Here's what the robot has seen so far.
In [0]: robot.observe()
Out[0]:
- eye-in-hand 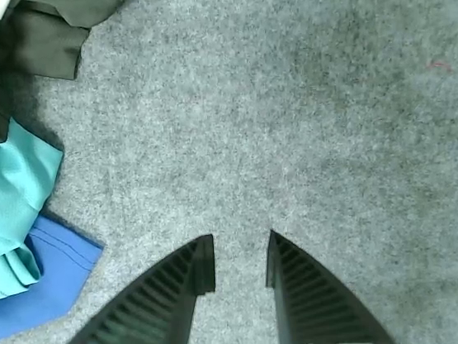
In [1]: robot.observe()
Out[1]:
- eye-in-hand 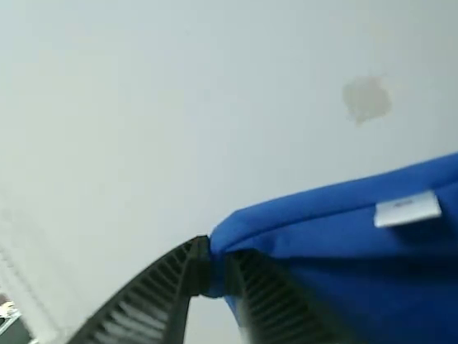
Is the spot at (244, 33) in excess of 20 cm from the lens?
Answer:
Yep
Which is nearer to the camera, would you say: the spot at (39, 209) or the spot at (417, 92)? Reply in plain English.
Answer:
The spot at (417, 92), it seems.
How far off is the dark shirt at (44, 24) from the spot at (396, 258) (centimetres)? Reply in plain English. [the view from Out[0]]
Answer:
24.7 cm or so.
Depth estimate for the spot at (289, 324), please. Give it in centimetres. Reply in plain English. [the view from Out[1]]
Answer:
About 8.6 cm.
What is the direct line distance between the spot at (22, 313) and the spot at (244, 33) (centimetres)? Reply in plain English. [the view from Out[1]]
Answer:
Roughly 58.5 cm in a straight line.
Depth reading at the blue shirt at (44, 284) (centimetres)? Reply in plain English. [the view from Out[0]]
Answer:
Its depth is about 24.6 cm.
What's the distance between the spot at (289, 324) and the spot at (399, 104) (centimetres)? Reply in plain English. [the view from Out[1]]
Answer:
Straight line: 49.0 cm.
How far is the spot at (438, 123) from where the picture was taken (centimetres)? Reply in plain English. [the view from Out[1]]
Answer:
It's 50.5 cm away.
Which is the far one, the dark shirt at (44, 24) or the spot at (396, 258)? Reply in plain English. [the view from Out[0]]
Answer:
The spot at (396, 258) is the more distant one.
